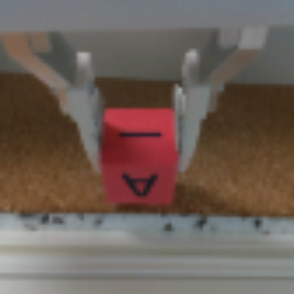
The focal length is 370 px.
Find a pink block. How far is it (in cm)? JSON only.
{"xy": [141, 155], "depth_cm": 17.0}
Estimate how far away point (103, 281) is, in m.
0.161
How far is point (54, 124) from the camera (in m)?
0.294
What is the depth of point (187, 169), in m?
0.233
